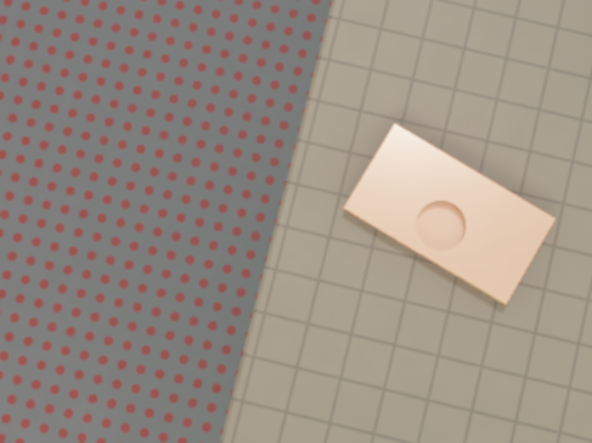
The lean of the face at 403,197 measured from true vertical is 90°.
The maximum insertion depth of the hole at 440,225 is 0.8 centimeters.
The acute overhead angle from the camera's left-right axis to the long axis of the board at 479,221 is 31°.
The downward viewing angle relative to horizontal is 84°.
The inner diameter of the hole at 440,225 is 2.6 centimeters.
